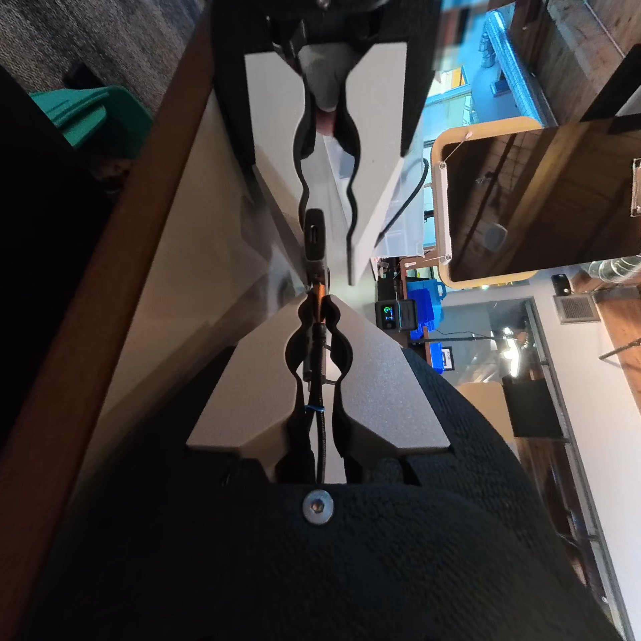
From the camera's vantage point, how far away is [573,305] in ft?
11.59

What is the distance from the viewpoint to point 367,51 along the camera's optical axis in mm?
115

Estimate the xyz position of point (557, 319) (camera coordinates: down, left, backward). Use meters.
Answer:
(-0.007, -3.144, -3.564)

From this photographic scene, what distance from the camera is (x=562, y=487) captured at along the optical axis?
3031mm

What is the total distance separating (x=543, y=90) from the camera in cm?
444.2

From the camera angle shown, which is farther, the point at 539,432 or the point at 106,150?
the point at 539,432

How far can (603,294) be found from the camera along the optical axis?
11.255 ft

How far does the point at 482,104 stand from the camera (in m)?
4.68

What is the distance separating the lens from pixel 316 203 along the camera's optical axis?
256mm

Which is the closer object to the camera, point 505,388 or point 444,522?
point 444,522

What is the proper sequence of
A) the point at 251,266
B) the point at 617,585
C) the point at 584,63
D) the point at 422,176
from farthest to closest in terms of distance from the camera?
1. the point at 584,63
2. the point at 617,585
3. the point at 422,176
4. the point at 251,266

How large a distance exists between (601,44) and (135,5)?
5357mm

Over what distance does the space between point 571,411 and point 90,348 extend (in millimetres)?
4470

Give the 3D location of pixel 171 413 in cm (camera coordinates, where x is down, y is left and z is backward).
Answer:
(2.5, 4.0, -7.3)

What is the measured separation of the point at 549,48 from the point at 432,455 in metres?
6.87

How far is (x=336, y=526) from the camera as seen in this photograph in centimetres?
4.8

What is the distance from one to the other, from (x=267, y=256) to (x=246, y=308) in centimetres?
4.1

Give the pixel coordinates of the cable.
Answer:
(322,434)
